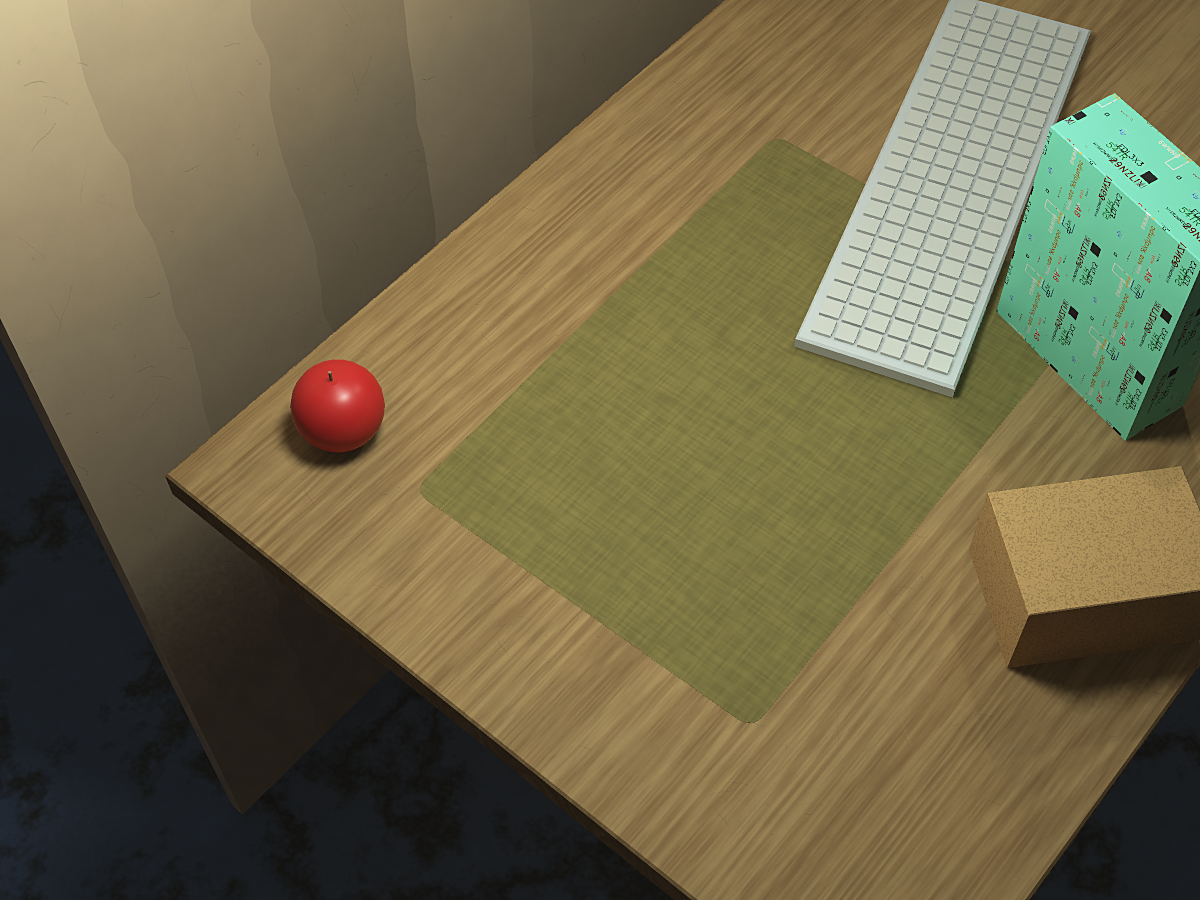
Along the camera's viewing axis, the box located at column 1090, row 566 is 3.7 ft out.
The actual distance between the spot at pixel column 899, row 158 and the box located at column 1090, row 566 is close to 1.5 ft.
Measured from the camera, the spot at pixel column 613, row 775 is 3.8 ft away.
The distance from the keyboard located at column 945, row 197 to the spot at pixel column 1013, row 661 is 1.4 ft.
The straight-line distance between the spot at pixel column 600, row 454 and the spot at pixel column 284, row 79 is 1.3 ft.
